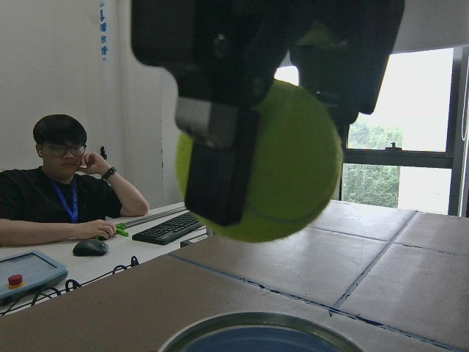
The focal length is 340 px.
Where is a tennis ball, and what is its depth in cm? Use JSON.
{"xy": [297, 158], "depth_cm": 19.5}
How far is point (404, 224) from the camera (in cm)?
103.5
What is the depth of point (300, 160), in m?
0.196
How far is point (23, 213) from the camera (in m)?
1.222
